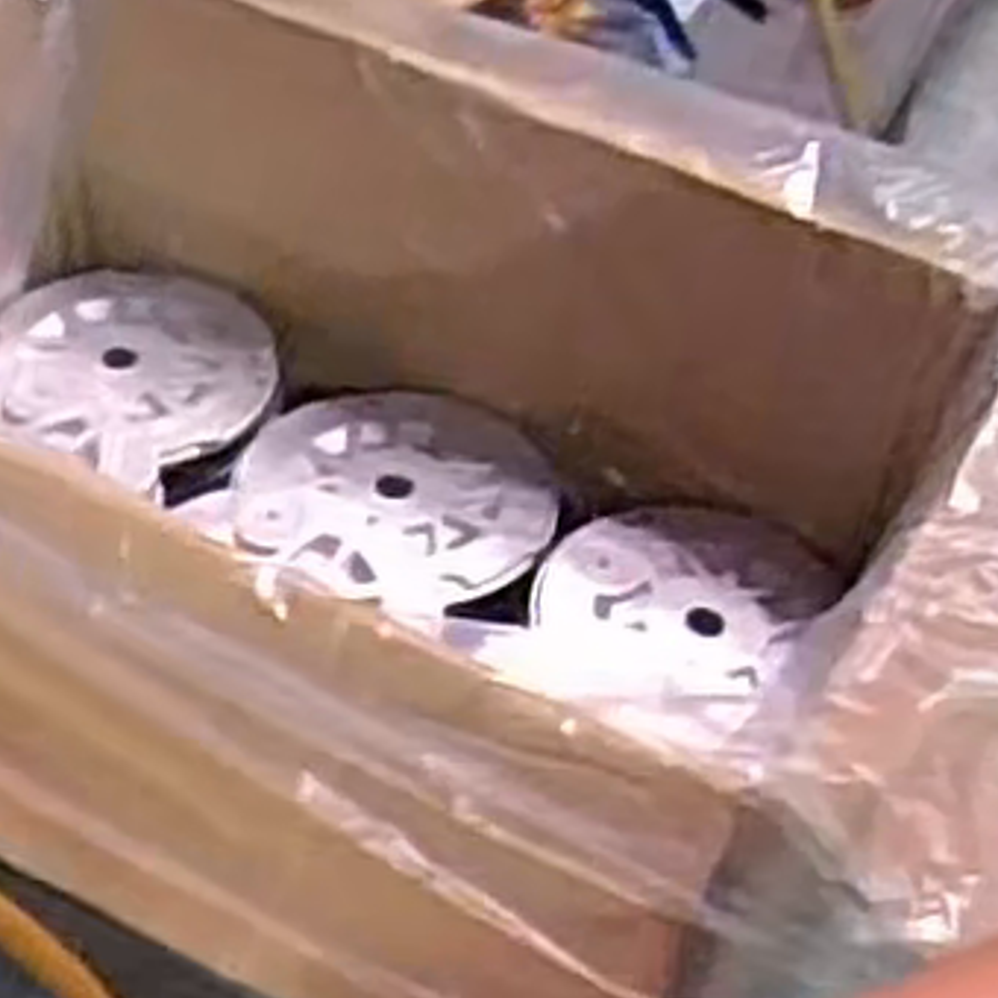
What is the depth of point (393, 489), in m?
0.84
